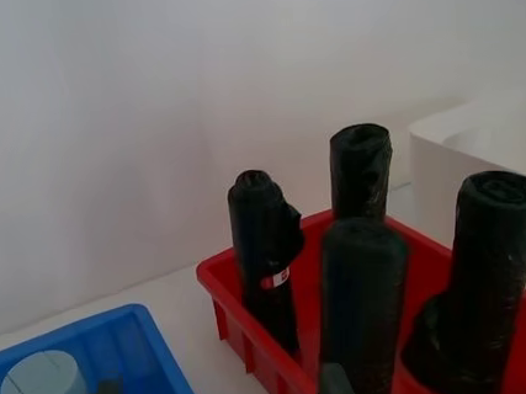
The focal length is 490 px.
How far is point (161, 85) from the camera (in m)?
0.431
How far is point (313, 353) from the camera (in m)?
0.397
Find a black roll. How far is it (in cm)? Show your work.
Pixel: (365, 254)
Opposite edges: (321, 313), (400, 316)
Size in the image = √((400 - 321)² + (316 - 313)²) = 79 px
True size ≈ 4.1 cm
Distance = focal length × true size / size in the image = 490 × 4.1 / 79 = 25.4 cm
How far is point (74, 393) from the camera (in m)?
0.298
